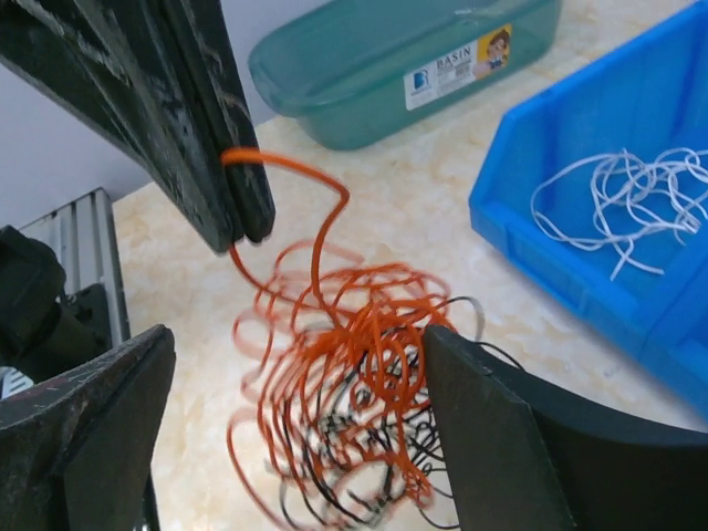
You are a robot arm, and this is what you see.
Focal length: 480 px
Who is nearer to the camera, the spot at pixel (604, 91) or the spot at pixel (274, 75)?
Answer: the spot at pixel (604, 91)
Report the depth difference of the spot at pixel (121, 248) with respect to the spot at pixel (210, 416).
Answer: 178 mm
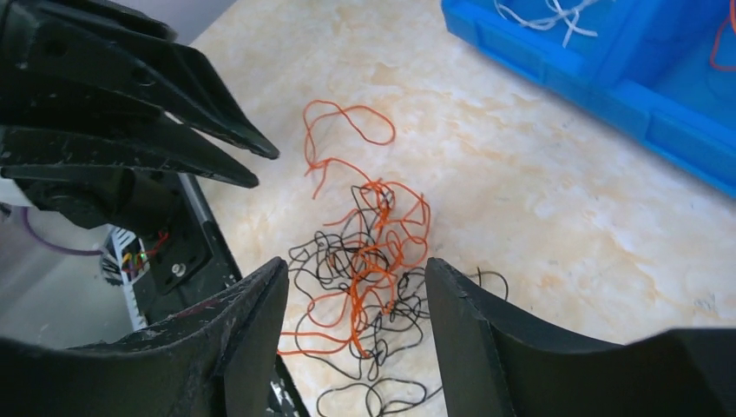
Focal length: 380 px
Who is nearer to the camera, the spot at pixel (157, 158) or the spot at pixel (573, 71)?
Answer: the spot at pixel (157, 158)
Report the depth difference of the spot at pixel (258, 67) with respect to the spot at pixel (639, 156).
Answer: 216 mm
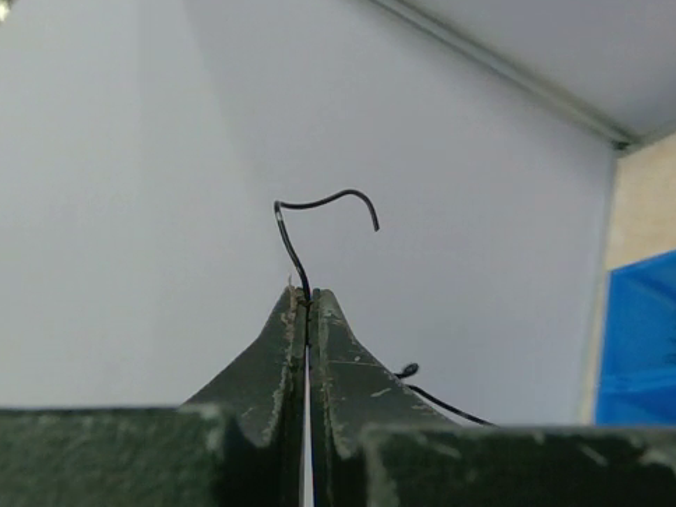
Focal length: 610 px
Who is nearer to the camera, the spot at pixel (31, 221) or the spot at pixel (541, 171)?
Answer: the spot at pixel (31, 221)
Report the depth difference of the spot at pixel (383, 229) with respect to the spot at pixel (97, 217).
Answer: 151 mm
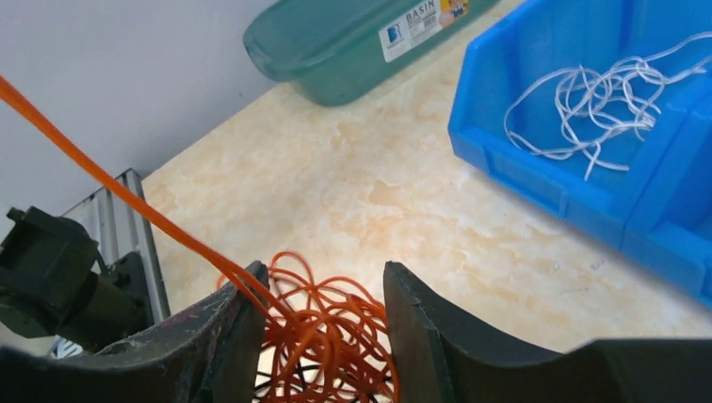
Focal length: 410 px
Who is nearer to the camera, the spot at pixel (625, 150) or the spot at pixel (655, 335)?
Answer: the spot at pixel (655, 335)
Report the depth difference of the spot at pixel (444, 191) with respect to the spot at pixel (389, 273).
Answer: 241 mm
